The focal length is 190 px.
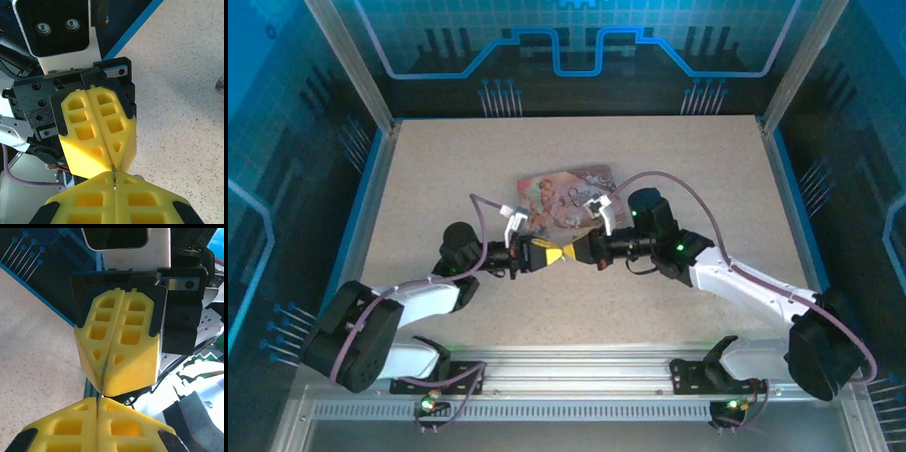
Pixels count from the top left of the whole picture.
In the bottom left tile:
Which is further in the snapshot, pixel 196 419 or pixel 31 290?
pixel 31 290

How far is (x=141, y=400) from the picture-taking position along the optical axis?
0.686 meters

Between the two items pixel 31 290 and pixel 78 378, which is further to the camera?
pixel 31 290

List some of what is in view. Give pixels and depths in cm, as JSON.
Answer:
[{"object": "key", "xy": [102, 379], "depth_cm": 9.4}]

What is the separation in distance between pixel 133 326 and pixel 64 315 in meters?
0.671

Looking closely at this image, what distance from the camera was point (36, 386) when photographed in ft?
1.165

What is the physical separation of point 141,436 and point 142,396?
0.694 meters

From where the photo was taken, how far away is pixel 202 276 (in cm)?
13.9

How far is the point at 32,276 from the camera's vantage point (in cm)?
68.2

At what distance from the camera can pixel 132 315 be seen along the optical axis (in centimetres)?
11.2

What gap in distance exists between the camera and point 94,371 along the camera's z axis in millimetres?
95

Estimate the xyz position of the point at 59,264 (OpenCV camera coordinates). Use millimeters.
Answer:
(-188, -272, 670)

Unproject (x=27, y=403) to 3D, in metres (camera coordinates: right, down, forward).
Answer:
(-0.144, 0.109, 0.313)

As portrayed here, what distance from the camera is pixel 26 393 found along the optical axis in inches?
12.82

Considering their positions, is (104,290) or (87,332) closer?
(87,332)

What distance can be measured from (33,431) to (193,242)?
205 mm

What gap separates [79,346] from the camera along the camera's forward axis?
107 millimetres

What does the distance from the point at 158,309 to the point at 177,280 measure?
0.149ft
